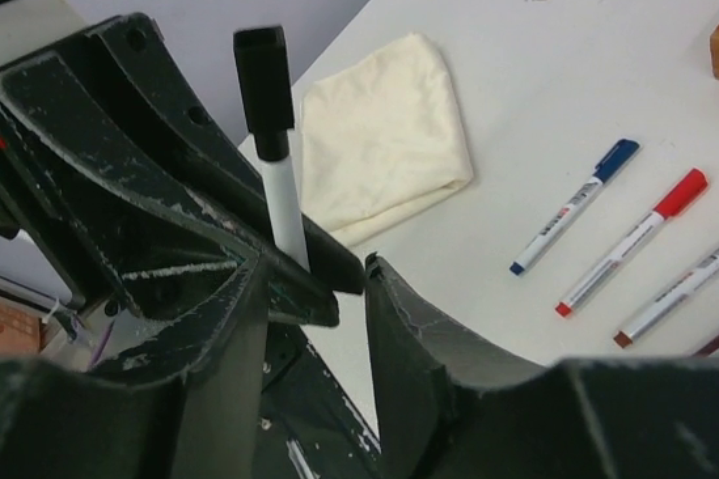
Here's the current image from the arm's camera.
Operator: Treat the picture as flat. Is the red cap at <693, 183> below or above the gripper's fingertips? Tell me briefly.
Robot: In the picture, the red cap at <693, 183> is above the gripper's fingertips.
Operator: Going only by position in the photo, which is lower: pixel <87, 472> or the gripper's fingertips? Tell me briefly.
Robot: Pixel <87, 472> is lower in the photo.
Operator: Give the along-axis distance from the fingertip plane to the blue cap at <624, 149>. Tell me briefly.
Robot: 20.2 centimeters along the approach axis.
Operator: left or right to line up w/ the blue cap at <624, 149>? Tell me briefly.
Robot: I'm going with right.
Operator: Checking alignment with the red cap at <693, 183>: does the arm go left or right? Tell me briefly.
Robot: Pretty sure it's right.
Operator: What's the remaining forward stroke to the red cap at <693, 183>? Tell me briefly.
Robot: About 15.2 centimeters, forward only.
